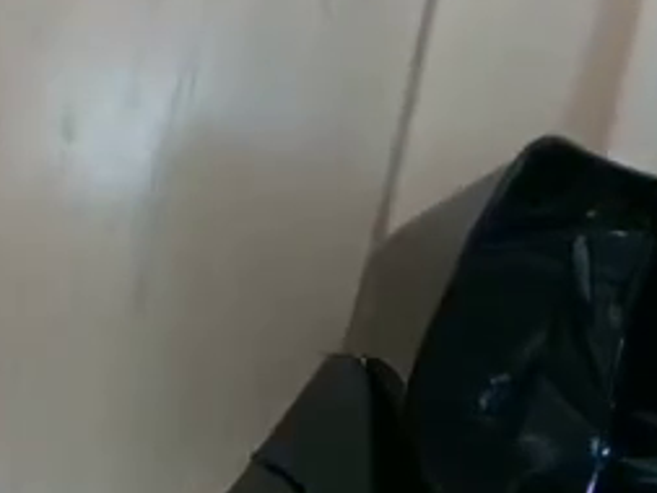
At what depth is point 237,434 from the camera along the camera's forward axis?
140 millimetres

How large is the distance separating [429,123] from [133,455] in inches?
2.93

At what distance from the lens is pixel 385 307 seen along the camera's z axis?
0.15 meters

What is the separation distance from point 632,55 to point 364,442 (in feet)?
0.38

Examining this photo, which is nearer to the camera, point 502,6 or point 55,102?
point 55,102

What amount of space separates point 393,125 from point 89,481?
0.08 meters

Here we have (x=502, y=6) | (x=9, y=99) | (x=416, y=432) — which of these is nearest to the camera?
(x=416, y=432)

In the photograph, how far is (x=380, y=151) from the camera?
0.472ft

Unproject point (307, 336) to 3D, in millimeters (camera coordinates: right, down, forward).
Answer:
(-4, 15, 143)

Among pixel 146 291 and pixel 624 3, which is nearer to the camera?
pixel 146 291

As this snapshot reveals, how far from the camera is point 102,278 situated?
12.7 cm

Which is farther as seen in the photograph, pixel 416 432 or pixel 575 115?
pixel 575 115

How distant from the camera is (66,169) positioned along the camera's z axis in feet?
0.40

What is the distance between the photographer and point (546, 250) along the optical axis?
0.395ft

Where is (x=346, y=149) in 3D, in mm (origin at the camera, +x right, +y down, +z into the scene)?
(3, -16, 141)

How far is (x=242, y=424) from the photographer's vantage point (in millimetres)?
140

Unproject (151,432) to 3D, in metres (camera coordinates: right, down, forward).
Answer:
(-0.028, 0.030, 0.133)

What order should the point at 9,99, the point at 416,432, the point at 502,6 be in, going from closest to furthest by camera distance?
the point at 416,432
the point at 9,99
the point at 502,6

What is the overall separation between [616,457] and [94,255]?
0.09m

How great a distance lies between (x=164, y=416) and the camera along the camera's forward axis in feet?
0.44

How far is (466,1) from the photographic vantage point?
0.15 meters

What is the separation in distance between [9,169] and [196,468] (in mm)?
56

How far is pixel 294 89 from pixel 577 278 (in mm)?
53
